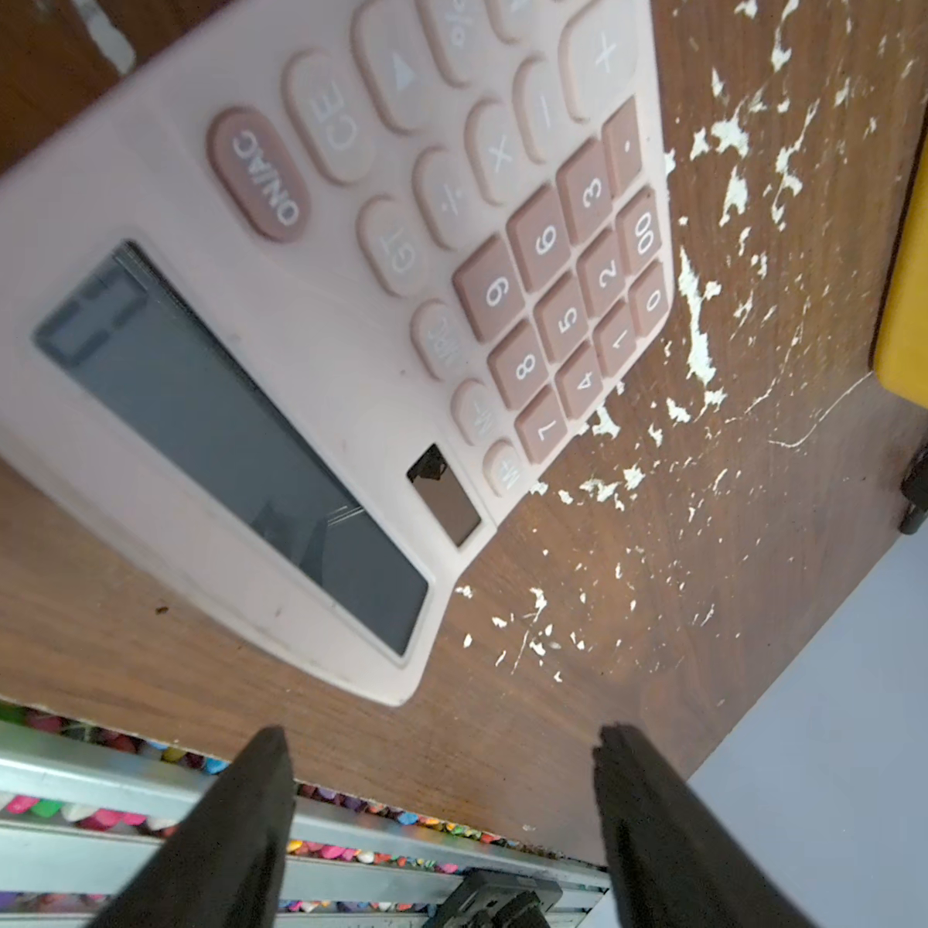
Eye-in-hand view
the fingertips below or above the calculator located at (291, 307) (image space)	below
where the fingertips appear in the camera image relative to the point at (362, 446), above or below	below
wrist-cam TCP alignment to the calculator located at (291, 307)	left: 0.9 inches, up: 2.8 inches
